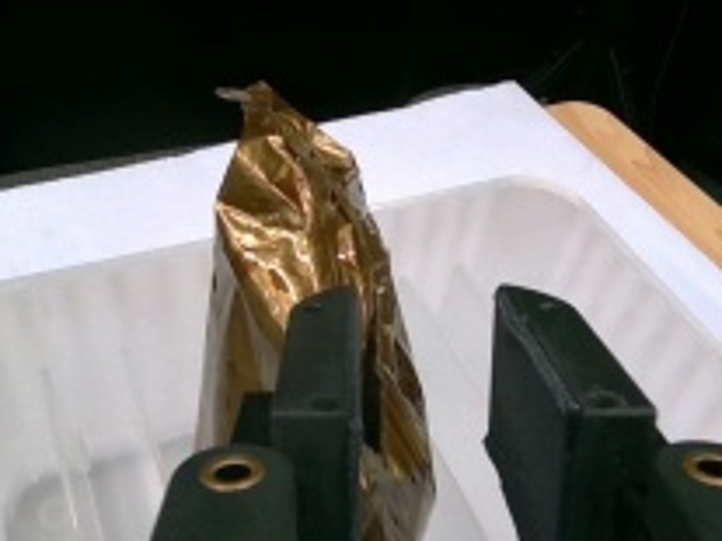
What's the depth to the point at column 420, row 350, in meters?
approx. 0.315 meters
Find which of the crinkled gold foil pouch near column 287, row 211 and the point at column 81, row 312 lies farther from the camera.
the point at column 81, row 312
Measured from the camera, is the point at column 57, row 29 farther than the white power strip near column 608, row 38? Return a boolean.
not in this picture
